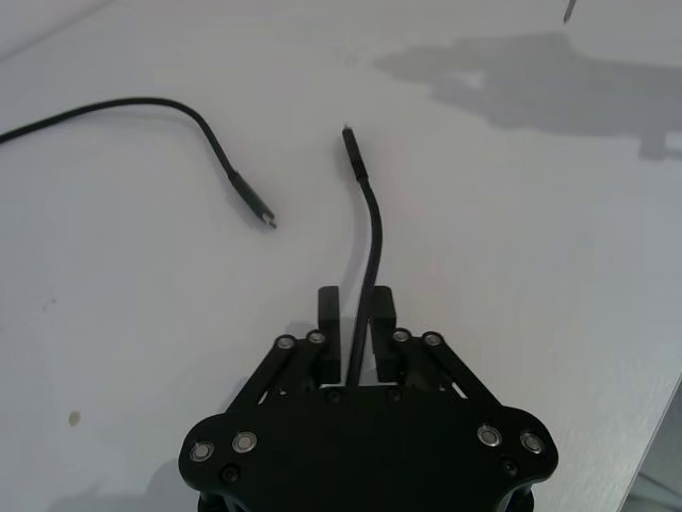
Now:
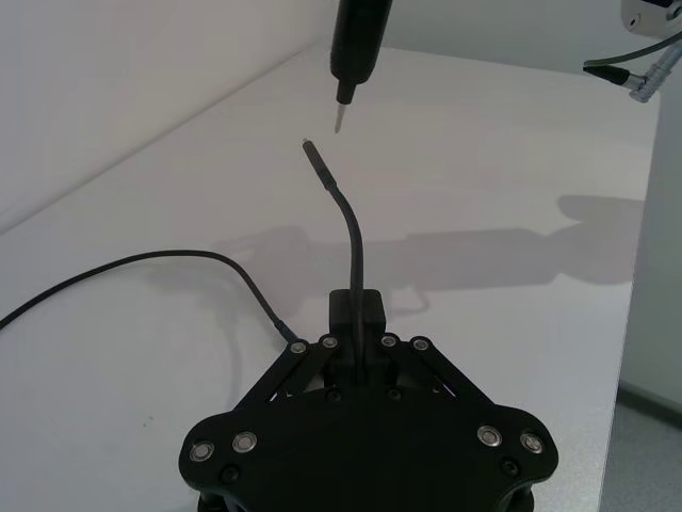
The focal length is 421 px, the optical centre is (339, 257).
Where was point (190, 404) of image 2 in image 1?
[104, 287]
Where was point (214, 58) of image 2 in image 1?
out of view
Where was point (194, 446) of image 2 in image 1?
on the gripper
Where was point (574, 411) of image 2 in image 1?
[623, 364]
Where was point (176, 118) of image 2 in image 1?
out of view
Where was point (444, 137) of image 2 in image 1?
out of view
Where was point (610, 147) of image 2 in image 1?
out of view
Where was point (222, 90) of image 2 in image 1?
out of view
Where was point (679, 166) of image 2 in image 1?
out of view
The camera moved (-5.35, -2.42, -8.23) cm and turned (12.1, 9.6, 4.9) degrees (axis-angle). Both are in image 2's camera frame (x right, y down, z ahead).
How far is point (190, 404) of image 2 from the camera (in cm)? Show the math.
Match in image 1: (104, 287)
Lens distortion: small
Without the rotation = (104, 287) rotated by (-12.1, -9.6, -4.9) degrees = (-6, 416)
Shift in x = -6 − 190 = -196 px
Pixels from centre = -6 − 339 = -345 px
Depth = (focal length × move right − pixels from centre × move ahead) ÷ shift = (421 × (-5.35) − (-345) × (-8.23)) ÷ (-196) = (-2252.35 − 2839.35) ÷ (-196) = -5091.7 ÷ (-196) = 26.0 cm
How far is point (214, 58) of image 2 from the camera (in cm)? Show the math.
Match in image 1: out of view, so can't triangulate
Depth by eye ≈ 56.9 cm
